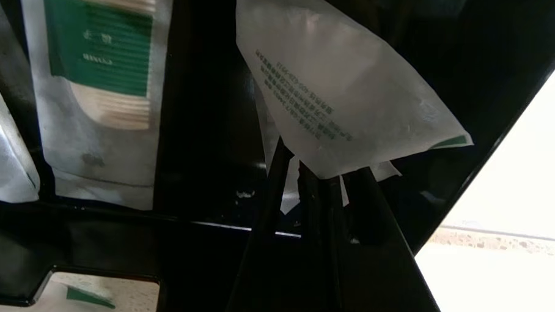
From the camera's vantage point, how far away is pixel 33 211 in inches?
6.64

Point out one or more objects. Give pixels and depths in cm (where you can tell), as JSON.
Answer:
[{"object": "wrinkly white sachet", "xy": [330, 81]}, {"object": "box", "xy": [91, 247], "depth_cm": 16.3}]

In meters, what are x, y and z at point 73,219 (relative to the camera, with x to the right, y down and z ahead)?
(-0.086, 0.027, 0.169)

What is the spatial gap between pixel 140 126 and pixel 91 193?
4.7 cm

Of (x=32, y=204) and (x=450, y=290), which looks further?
(x=450, y=290)

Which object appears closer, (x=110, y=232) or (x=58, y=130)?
(x=58, y=130)

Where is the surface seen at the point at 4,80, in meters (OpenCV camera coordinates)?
(-0.089, -0.025, 0.129)

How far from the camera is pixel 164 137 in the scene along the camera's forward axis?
14.6 centimetres

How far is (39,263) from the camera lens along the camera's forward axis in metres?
0.156

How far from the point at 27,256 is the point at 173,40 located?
0.106m

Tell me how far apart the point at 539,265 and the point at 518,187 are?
0.233 feet

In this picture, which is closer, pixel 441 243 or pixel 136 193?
pixel 136 193

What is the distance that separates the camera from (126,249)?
16.5 cm

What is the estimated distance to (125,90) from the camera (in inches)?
4.80

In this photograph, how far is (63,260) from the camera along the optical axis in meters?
0.158

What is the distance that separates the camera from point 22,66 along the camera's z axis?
0.415 ft

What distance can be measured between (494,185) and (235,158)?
0.127 meters

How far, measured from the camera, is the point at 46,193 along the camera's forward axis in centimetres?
16.4
